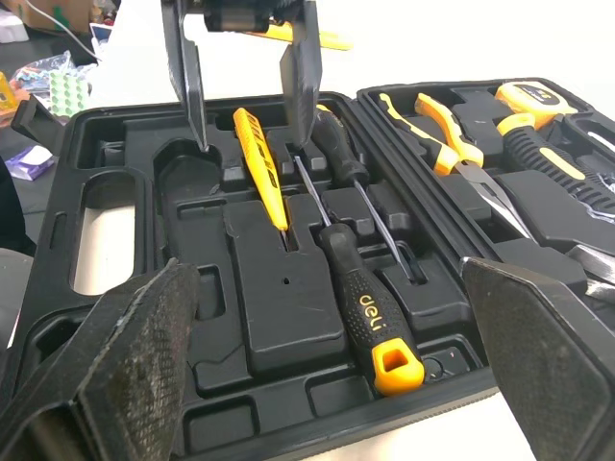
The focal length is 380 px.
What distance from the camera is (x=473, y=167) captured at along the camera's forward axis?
23.7 cm

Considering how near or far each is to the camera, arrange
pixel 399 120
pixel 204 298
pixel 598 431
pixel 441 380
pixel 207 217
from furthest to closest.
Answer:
1. pixel 399 120
2. pixel 207 217
3. pixel 204 298
4. pixel 441 380
5. pixel 598 431

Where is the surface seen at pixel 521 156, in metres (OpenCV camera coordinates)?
(0.144, -0.050, 0.252)

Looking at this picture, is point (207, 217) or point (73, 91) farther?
point (73, 91)

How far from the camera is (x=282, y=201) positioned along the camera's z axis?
0.21 meters

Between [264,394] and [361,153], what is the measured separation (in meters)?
0.16

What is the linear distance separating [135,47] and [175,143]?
0.747 feet

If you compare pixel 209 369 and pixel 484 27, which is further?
pixel 484 27

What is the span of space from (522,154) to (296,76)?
0.16 m

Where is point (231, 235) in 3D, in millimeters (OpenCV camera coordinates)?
(-39, 3, 188)

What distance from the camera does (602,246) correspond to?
0.19 m

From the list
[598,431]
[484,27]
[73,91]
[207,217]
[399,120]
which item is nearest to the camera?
[598,431]

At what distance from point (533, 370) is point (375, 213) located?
14.3 centimetres

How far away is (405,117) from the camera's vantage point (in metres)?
0.28

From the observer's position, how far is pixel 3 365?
0.13 m

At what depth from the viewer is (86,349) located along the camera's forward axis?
0.06 metres

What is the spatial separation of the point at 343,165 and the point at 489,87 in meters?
0.18

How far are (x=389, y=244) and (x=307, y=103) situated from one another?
8.6 centimetres

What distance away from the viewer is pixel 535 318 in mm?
68

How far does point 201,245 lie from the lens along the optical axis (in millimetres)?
194

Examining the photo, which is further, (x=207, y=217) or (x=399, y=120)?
(x=399, y=120)

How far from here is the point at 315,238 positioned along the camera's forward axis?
199mm

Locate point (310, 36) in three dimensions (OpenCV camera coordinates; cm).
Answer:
(0.1, -10.0, 19.3)
